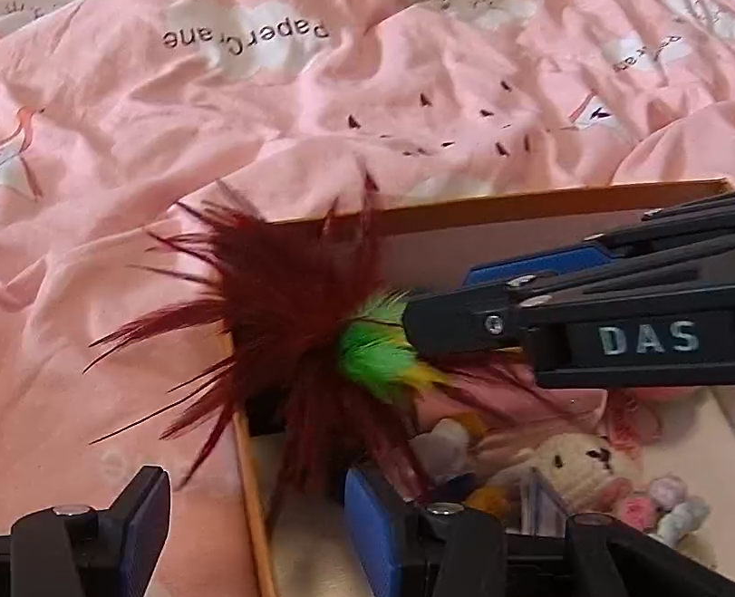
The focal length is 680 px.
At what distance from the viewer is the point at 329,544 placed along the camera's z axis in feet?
0.936

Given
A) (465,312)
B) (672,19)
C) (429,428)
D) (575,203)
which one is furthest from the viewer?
(672,19)

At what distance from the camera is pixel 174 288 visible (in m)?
0.379

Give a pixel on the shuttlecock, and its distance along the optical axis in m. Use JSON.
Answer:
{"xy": [304, 332], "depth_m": 0.253}

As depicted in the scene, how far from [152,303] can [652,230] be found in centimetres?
27.2

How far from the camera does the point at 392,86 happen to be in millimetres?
606

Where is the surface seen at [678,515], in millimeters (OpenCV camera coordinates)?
(128, 84, 243)

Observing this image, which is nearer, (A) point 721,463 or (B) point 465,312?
(B) point 465,312

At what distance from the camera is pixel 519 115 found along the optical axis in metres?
0.588

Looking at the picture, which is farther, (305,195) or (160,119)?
(160,119)

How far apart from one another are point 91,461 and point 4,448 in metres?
0.047

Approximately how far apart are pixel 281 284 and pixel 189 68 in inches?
16.11

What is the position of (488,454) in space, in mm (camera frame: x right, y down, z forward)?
(57, 71, 306)

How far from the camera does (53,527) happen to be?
0.286 ft

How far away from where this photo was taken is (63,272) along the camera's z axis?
0.361 metres

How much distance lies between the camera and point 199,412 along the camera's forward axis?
0.733 ft

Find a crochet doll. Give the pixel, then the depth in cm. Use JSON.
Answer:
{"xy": [575, 457], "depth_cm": 30.2}

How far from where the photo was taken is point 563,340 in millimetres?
143

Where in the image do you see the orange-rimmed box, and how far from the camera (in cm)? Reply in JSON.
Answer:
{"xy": [557, 215], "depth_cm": 34.7}

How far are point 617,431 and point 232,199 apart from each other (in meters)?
0.277
